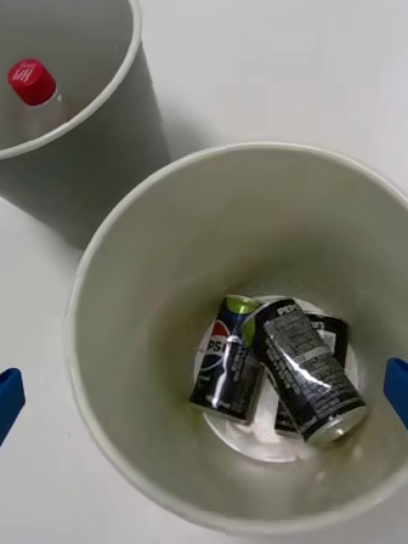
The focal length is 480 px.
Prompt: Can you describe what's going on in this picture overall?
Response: The view looks down into a round, grayish bin holding a few dark drink cans, at least one of them marked Pepsi. A second gray bin at the upper left holds a clear bottle with a red cap. Both stand on a white surface, and blue gripper tips show at the left and right edges.

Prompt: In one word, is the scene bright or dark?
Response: Bright

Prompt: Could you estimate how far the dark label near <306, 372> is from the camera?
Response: about 36.0 centimeters

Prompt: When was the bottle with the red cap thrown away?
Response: The photo can't tell me when that happened.

